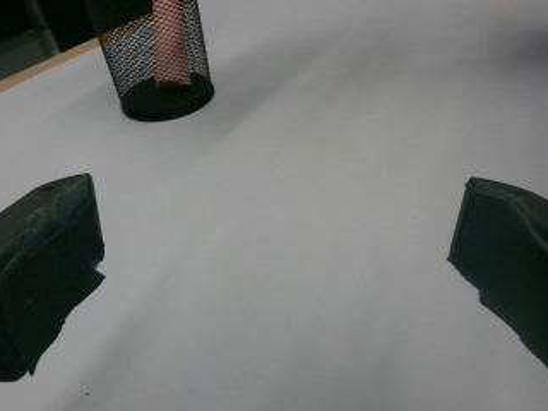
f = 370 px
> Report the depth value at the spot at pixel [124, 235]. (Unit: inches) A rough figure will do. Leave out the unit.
8
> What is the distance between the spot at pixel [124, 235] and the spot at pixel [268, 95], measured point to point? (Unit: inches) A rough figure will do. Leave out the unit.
7
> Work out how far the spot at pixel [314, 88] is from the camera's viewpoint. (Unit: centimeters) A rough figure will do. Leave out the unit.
32
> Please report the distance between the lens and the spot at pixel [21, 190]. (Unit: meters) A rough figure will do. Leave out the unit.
0.24
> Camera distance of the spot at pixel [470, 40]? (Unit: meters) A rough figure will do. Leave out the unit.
0.38
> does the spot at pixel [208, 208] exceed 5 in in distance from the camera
Yes
